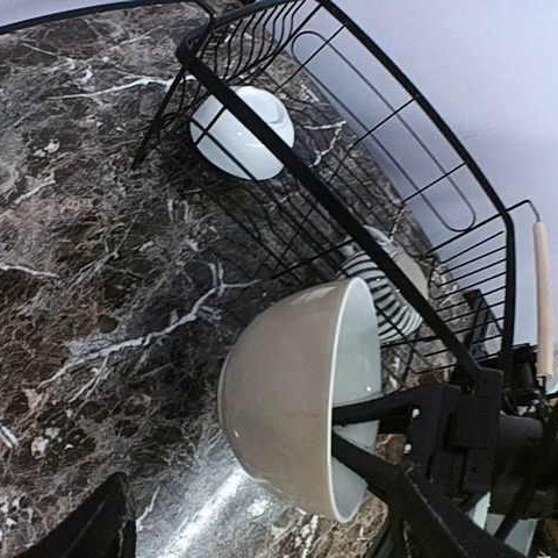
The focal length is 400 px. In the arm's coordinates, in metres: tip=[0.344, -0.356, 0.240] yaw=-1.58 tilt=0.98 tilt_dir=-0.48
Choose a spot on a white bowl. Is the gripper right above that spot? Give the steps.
White bowl: pixel (306, 359)
Spot straight below the gripper: (95, 455)
Offset right in the picture: about 0.045 m
Offset up in the picture: about 0.046 m
Picture right, in the arm's axes = (cos(yaw), sin(yaw)) = (cos(-1.58), sin(-1.58)) = (-0.009, -1.000)
Picture up, in the arm's axes = (-sin(yaw), cos(yaw)) = (1.000, -0.009)
Move = offset right * picture right + offset up * picture up = 0.045 * (-0.009, -1.000) + 0.046 * (1.000, -0.009) = (0.046, -0.045) m
Target = tip + move = (0.344, -0.356) + (0.046, -0.045) = (0.390, -0.401) m
Distance to move = sqrt(0.046^2 + (-0.045)^2) = 0.064 m
Lined up (within 0.02 m)? 0.064 >= 0.02, so no
